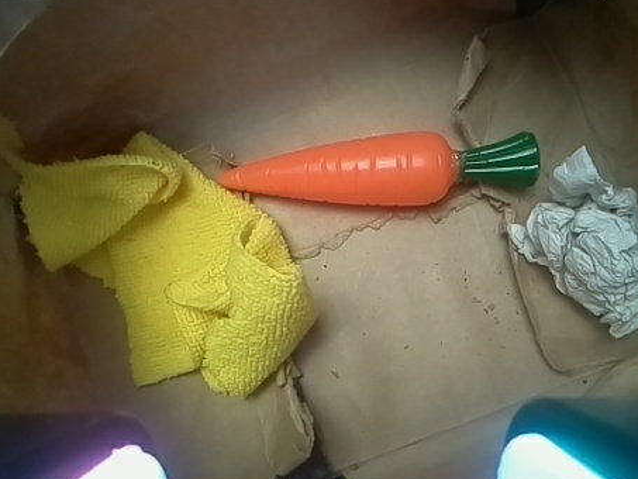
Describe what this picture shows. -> A shiny orange toy carrot with a green top lies between a crumpled yellow cloth and a wad of crumpled white paper on a worn brown surface.
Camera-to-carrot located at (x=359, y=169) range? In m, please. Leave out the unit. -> 0.186
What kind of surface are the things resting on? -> Worn, torn brown paper or cardboard
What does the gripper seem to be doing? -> Probably getting ready to pick something up
